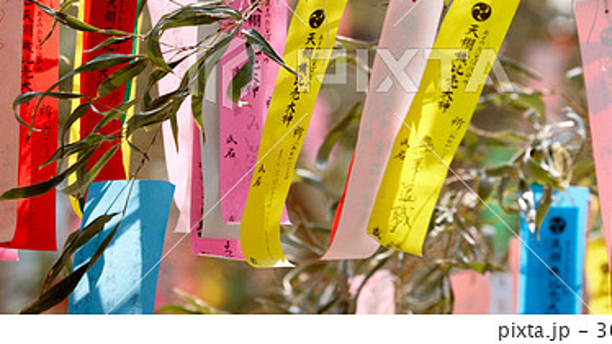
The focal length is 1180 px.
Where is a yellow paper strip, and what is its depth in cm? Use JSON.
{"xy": [290, 115], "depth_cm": 97.7}
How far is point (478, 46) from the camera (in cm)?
100.3
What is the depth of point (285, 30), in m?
1.01
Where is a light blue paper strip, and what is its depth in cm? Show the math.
Position in the image: (125, 249)
Opposite edges: (105, 313), (141, 181)
Size in the image = √((141 - 105)² + (313 - 181)²) = 137 px
Actual size ≈ 11.2 cm
Distance = focal length × actual size / size in the image = 1180 × 11.2 / 137 = 96.5 cm
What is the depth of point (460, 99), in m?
1.01
